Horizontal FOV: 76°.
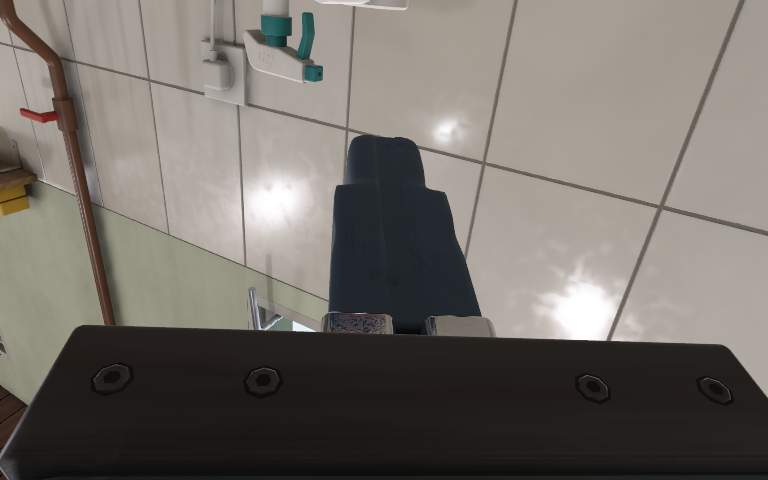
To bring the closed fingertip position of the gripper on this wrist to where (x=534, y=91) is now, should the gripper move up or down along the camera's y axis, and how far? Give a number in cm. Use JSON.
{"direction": "up", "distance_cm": 14.5}

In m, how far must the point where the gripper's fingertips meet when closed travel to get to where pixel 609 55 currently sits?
0.45

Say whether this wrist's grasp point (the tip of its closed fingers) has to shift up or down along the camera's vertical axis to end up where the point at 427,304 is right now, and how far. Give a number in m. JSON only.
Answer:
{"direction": "down", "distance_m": 0.031}

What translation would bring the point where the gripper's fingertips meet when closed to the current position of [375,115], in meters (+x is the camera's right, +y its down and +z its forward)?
(-0.010, -0.146, 0.497)

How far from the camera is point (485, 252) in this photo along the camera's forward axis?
647 mm

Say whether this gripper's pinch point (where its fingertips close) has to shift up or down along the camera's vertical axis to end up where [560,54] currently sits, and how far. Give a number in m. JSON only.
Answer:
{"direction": "up", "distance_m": 0.176}

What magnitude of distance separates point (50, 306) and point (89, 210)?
513 mm

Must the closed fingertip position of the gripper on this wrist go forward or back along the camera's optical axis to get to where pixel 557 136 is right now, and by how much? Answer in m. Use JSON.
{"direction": "forward", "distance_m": 0.396}

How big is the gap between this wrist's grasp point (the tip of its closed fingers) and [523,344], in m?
0.09

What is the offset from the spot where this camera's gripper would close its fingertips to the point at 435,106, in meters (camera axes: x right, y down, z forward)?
(0.065, -0.145, 0.452)

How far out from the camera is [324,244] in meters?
0.78

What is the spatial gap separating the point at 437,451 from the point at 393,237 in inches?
2.15

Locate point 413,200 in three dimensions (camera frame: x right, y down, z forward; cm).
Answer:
(0.7, -0.9, 11.5)

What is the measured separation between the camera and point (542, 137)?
0.56 metres

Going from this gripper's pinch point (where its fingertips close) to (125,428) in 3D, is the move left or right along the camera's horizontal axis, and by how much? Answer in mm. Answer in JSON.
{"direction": "left", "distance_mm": 27}

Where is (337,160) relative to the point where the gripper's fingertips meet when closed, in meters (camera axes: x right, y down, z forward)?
(-0.066, -0.095, 0.554)

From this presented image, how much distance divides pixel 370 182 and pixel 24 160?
132.5 cm

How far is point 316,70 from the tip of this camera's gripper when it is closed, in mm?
408

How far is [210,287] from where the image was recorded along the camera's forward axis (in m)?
0.97

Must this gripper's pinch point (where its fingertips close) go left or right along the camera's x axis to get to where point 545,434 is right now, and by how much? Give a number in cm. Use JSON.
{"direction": "right", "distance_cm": 2.1}
